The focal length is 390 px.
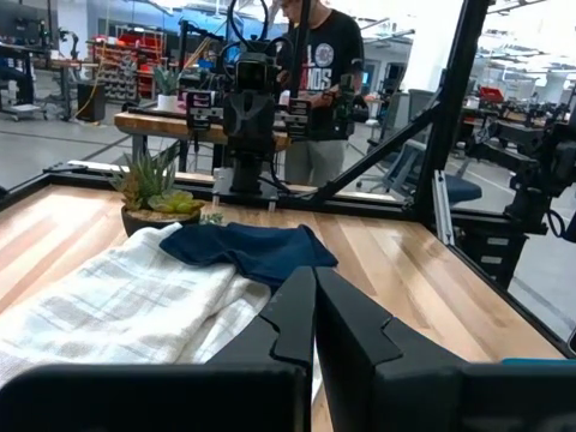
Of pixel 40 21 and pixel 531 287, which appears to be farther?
pixel 40 21

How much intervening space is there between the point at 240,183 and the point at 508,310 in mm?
497

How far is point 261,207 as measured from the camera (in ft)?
2.504

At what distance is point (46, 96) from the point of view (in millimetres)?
5310

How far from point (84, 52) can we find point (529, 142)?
546.4 centimetres

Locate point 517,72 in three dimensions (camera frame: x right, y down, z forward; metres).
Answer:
(2.492, -1.557, 4.216)

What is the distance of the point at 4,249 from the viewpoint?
0.478 m

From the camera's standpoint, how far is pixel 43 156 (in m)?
3.744

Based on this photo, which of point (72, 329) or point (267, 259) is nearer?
point (72, 329)

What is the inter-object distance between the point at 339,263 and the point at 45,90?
6218mm

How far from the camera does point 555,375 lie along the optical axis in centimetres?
3.5

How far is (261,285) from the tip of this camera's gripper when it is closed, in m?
0.336

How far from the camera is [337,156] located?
1991 millimetres

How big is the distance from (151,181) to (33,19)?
552.6 centimetres

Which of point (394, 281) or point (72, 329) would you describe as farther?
point (394, 281)

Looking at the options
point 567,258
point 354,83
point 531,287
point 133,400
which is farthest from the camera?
point 567,258

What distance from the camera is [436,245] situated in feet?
2.299

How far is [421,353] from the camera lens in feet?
0.199

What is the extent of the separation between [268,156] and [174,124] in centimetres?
115.0

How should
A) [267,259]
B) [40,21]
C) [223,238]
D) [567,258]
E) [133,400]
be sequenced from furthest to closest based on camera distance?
[40,21] → [567,258] → [223,238] → [267,259] → [133,400]

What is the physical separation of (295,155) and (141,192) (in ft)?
4.943

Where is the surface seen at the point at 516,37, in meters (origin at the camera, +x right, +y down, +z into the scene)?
(2.441, -1.905, 4.151)

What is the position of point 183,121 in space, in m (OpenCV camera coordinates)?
(-0.494, -0.443, 1.824)

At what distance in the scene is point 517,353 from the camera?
16.50 inches

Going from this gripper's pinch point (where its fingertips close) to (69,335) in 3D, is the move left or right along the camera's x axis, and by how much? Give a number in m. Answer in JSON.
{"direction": "left", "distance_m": 0.189}

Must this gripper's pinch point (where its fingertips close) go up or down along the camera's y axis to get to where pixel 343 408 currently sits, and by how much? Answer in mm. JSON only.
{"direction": "down", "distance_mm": 18}

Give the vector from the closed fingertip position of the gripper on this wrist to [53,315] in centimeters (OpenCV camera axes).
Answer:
(-21.0, 6.5, 21.9)
